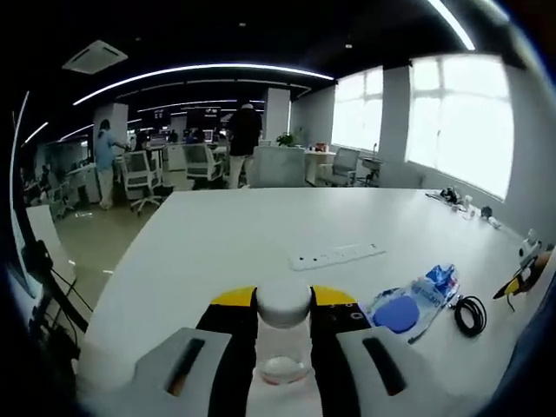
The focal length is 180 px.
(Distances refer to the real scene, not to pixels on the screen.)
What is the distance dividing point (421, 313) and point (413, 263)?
0.20m

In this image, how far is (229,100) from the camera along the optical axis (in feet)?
16.31

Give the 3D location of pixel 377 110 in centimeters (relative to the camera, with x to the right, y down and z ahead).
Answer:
(173.6, -178.1, 275.8)

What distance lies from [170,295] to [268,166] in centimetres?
138.0

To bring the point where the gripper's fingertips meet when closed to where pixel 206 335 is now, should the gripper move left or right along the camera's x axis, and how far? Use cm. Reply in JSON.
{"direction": "left", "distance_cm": 2.8}

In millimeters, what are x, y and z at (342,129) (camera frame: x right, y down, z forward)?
(1350, -1787, 3819)

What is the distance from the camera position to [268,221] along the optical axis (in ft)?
1.97

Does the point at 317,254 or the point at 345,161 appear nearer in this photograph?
the point at 317,254

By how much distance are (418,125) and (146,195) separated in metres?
4.27

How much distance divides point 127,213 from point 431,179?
4510 millimetres

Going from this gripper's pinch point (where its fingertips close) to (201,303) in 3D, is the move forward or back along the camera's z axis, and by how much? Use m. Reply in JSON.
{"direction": "forward", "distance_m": 0.152}

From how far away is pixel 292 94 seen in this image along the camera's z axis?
542.6 centimetres

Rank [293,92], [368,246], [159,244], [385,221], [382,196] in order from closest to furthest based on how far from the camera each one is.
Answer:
1. [159,244]
2. [368,246]
3. [385,221]
4. [382,196]
5. [293,92]

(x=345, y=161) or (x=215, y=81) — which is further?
(x=215, y=81)

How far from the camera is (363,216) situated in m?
0.68

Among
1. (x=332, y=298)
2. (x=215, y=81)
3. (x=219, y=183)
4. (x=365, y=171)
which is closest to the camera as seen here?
(x=332, y=298)

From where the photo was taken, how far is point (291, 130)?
5.97 metres

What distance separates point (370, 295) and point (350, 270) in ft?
0.28

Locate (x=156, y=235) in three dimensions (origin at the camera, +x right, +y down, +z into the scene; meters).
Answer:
(-0.384, 0.088, 0.451)

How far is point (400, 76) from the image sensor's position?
1967 mm

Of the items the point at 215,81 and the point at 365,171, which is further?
the point at 215,81

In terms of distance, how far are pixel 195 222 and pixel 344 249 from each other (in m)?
0.47

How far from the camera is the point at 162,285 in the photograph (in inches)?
11.50

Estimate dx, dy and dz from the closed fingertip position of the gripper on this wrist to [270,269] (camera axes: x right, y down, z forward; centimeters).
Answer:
(-2.7, 8.8, 26.2)

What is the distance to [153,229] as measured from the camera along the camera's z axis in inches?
18.92

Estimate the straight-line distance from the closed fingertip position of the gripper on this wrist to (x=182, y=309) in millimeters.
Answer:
257

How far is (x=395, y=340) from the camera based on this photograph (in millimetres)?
47
